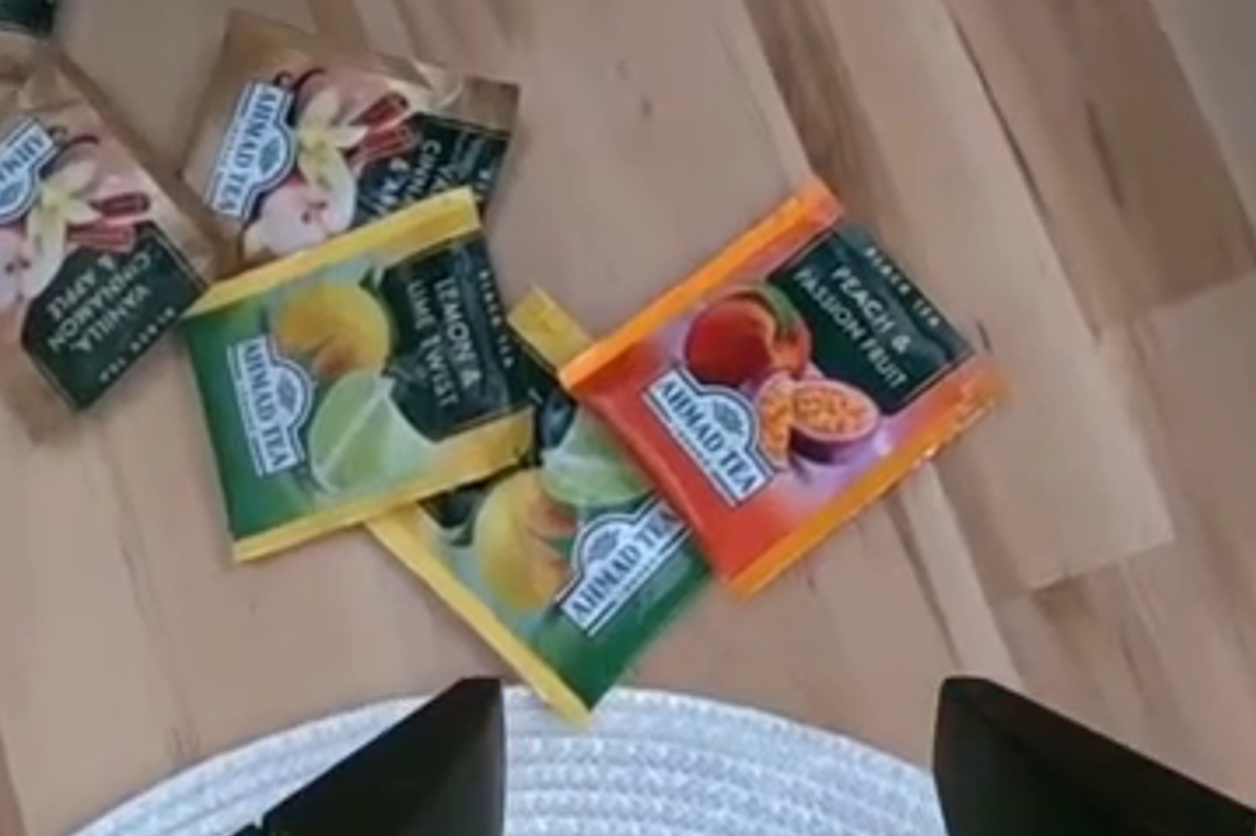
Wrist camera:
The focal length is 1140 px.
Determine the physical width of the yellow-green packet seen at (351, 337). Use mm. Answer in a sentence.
The breadth of the yellow-green packet seen at (351, 337) is about 73 millimeters.
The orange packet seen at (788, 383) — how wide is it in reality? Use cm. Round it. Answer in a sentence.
The real width of the orange packet seen at (788, 383) is roughly 7 centimeters.
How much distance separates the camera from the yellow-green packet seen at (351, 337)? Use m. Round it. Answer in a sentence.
The depth of the yellow-green packet seen at (351, 337) is 0.26 meters.
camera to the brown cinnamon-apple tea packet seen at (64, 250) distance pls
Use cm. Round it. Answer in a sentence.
The estimated depth of the brown cinnamon-apple tea packet seen at (64, 250) from the camera is 26 centimeters.
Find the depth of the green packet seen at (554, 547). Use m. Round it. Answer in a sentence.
Seen from the camera, the green packet seen at (554, 547) lies at a depth of 0.25 meters.
